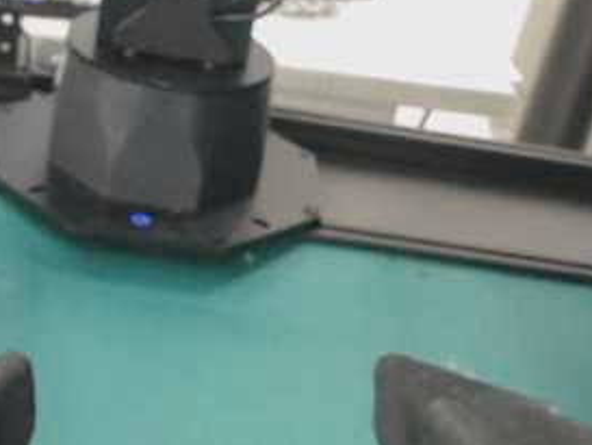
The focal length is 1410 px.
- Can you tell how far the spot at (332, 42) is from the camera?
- 130.7 centimetres
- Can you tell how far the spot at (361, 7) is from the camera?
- 141.8 centimetres
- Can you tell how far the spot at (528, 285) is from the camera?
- 82.9 centimetres
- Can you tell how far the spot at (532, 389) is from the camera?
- 72.4 centimetres
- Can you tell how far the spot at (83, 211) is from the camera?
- 76.1 centimetres
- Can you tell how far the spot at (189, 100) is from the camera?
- 75.8 centimetres
